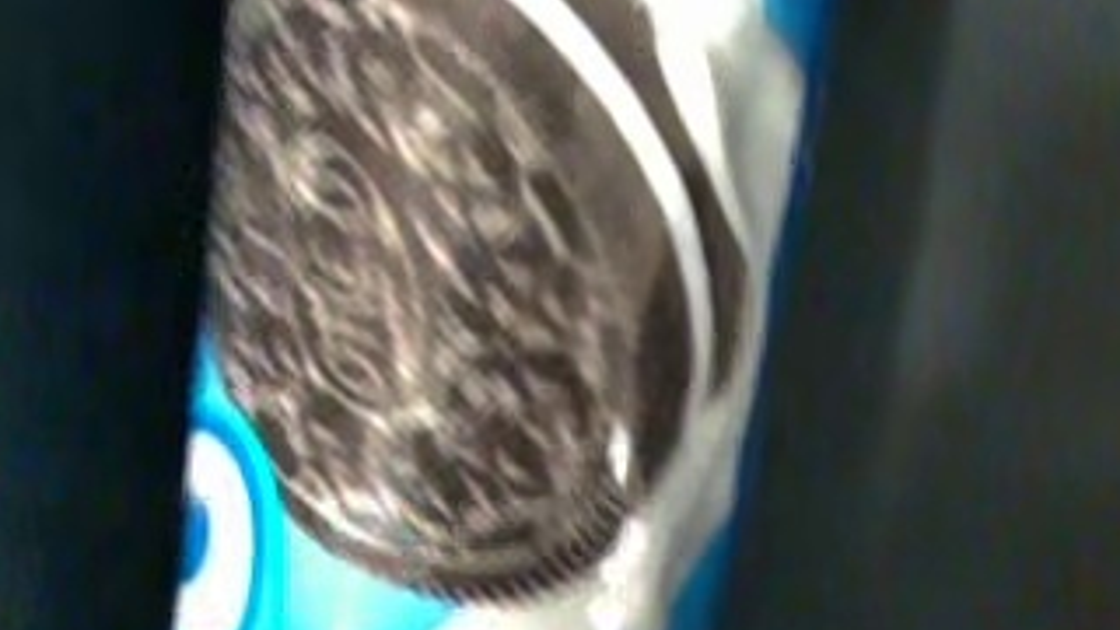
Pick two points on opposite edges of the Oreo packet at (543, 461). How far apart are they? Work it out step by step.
Actual span ≈ 3.8 cm
Edges: (192, 429), (736, 479)
Span in the image = √((736 − 192)² + (479 − 429)²) = 546 px
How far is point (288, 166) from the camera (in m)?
0.07
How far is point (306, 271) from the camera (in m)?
0.07
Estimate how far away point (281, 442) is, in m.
0.07
